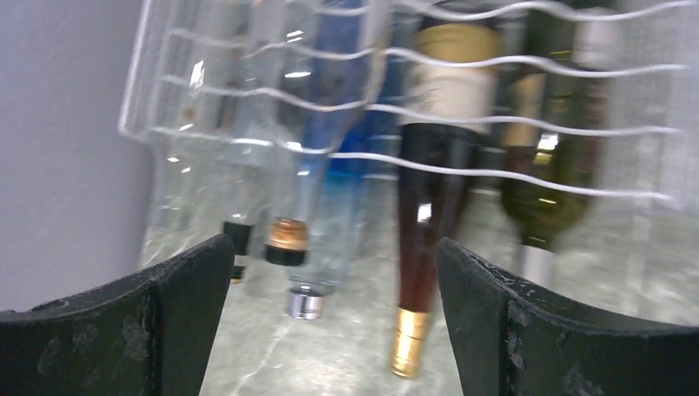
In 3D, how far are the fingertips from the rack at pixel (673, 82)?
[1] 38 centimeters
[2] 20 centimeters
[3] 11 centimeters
[1] 38 centimeters
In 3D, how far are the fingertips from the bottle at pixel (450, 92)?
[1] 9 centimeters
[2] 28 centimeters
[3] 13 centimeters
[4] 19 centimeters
[4] 19 centimeters
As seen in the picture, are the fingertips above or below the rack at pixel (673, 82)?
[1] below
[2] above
[1] below
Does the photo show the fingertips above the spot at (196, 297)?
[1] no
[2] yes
[2] yes
